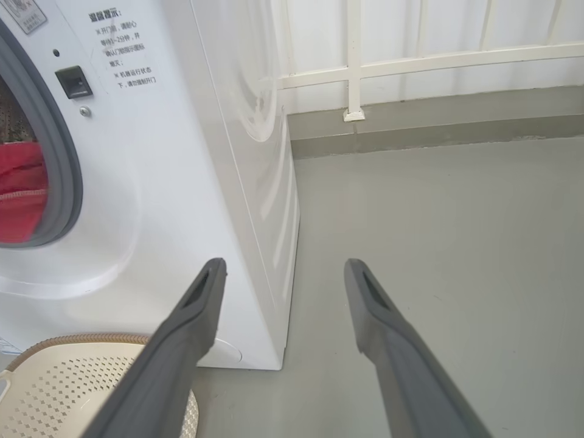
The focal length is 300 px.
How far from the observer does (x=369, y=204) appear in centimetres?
81.1

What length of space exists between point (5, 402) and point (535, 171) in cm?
121.1

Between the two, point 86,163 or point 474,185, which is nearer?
point 86,163

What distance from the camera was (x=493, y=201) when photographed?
748 mm

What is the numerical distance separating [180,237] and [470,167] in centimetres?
86.8

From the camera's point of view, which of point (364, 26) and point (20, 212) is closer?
point (20, 212)

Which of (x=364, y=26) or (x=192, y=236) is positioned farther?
(x=364, y=26)

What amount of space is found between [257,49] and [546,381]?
62.2 centimetres

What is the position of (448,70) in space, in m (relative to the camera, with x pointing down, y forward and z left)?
(-0.518, 1.103, -0.546)

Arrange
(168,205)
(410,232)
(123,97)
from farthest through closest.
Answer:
(410,232), (168,205), (123,97)

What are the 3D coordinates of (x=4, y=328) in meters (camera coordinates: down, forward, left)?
(0.184, 0.454, 0.491)

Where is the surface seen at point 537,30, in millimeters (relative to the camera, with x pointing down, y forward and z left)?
(-591, 979, -766)

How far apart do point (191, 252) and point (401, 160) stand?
2.727 feet

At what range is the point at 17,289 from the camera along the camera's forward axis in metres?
0.384

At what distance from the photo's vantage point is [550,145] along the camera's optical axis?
91.3 cm

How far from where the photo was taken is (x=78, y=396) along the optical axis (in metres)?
0.460

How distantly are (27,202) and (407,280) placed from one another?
1.998 feet

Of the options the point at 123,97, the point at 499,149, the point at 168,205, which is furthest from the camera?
the point at 499,149

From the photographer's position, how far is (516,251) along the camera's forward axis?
0.615m

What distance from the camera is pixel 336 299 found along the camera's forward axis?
1.900ft

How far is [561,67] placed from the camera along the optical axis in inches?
41.41

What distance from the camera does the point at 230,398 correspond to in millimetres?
450

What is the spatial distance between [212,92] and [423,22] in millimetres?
1004
